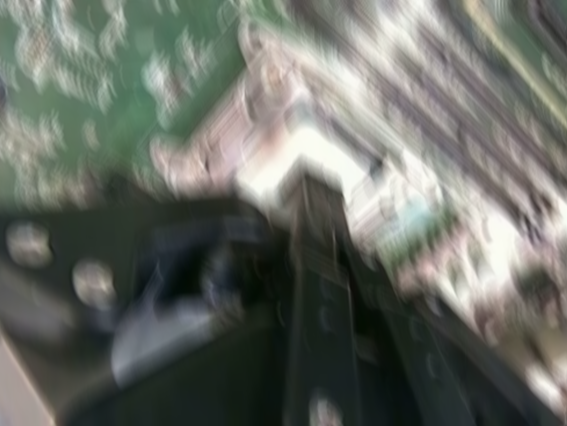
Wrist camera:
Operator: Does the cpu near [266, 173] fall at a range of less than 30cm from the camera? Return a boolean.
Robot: True
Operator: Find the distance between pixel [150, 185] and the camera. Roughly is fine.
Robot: Approximately 19cm
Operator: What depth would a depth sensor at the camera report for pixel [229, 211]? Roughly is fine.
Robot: Approximately 11cm
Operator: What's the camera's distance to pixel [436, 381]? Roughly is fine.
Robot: Approximately 8cm
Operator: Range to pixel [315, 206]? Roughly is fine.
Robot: Approximately 14cm
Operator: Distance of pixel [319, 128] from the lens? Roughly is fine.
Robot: Approximately 17cm
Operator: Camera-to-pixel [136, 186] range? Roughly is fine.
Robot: Approximately 18cm
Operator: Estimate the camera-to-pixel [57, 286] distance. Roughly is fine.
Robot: Approximately 7cm
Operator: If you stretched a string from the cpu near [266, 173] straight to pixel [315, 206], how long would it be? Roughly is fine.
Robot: Approximately 4cm
